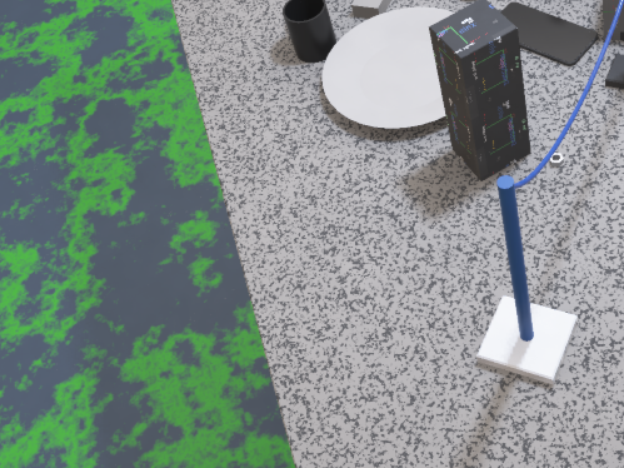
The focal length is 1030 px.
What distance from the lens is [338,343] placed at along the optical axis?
122.2 cm

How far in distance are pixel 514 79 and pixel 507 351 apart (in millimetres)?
323

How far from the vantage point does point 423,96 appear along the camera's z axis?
4.678 ft

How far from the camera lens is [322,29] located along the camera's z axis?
4.866ft

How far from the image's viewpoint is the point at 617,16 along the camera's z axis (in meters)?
1.180

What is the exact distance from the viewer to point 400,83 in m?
1.452

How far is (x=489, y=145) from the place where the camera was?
4.180 feet

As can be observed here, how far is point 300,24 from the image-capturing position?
4.811 feet

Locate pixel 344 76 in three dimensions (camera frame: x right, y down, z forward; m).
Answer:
(0.047, -0.227, 1.476)

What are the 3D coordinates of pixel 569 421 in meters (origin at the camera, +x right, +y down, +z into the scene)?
(0.275, 0.199, 1.095)

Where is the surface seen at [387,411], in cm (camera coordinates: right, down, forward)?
(8.4, 19.7, 115.4)

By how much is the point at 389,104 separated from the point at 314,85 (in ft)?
0.420

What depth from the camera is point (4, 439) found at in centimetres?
240.0

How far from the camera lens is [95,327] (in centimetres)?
253.4
